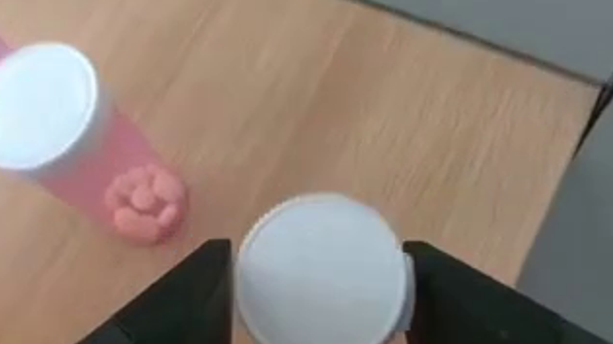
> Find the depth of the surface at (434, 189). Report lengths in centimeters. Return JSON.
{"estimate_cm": 16.4}
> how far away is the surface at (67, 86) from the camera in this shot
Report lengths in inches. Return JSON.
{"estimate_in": 4.5}
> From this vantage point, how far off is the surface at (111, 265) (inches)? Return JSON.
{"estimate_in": 6.7}
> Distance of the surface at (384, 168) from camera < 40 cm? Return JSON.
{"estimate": true}
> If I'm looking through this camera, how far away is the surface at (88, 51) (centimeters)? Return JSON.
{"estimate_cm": 19.6}
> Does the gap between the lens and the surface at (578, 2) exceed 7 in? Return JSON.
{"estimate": true}
